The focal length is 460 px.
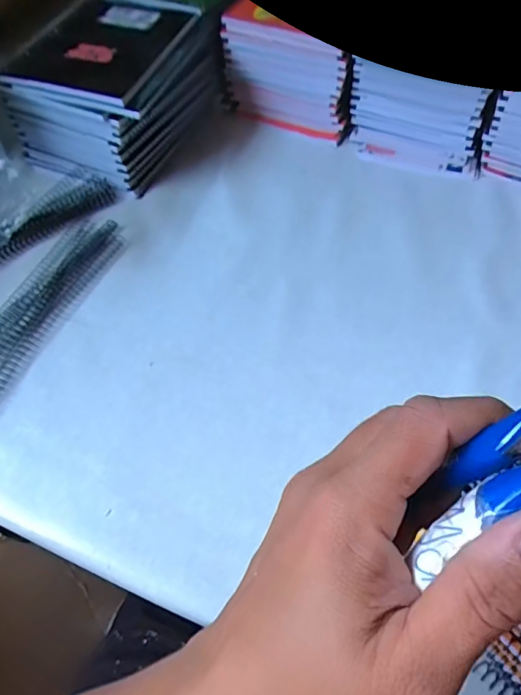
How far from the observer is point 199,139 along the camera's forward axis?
614mm

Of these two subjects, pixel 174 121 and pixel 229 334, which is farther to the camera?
pixel 174 121

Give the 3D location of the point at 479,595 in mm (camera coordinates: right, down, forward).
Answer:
(52, 59, 110)

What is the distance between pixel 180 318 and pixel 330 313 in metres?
0.147

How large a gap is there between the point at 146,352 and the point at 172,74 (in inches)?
12.96

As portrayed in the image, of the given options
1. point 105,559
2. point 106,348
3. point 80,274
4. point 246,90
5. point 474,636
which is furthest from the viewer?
point 246,90

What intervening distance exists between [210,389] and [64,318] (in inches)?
6.68

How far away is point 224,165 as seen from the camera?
599 millimetres

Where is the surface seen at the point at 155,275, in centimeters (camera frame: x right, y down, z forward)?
(-11.0, -7.5, 47.6)

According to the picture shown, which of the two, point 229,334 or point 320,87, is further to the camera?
point 320,87

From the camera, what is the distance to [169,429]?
1.265 ft

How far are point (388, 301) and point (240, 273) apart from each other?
155 millimetres

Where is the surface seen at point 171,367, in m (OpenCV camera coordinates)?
(-0.081, 0.018, 0.420)

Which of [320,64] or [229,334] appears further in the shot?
[320,64]

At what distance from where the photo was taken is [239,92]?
24.17 inches

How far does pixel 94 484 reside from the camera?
361 mm

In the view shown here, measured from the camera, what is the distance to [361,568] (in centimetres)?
12.4

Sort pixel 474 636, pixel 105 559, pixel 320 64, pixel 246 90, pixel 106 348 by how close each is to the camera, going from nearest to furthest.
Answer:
1. pixel 474 636
2. pixel 105 559
3. pixel 106 348
4. pixel 320 64
5. pixel 246 90

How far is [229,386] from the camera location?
405 mm

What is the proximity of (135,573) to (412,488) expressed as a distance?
0.272 m

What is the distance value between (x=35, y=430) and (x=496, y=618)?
36.9 centimetres

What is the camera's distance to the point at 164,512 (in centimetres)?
35.2

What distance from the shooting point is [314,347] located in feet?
1.407
